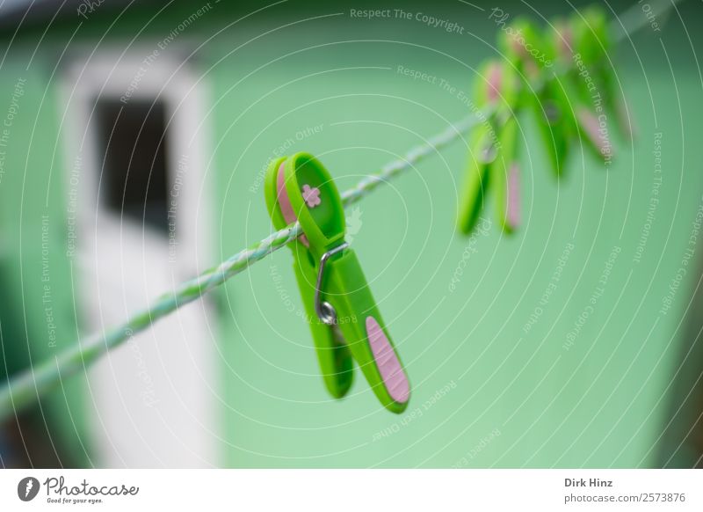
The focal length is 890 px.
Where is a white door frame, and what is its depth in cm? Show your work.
Position in the image: (185, 259)
Edges: (129, 51), (157, 466)
Apparent span = √((157 - 129)² + (466 - 51)²) = 416 px
Physical span ≈ 195.0 cm
Depth = focal length · physical span / apparent span = 890 · 195.0 / 416 = 417.2 cm
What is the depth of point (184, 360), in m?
4.295
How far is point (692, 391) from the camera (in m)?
3.624
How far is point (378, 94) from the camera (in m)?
3.487
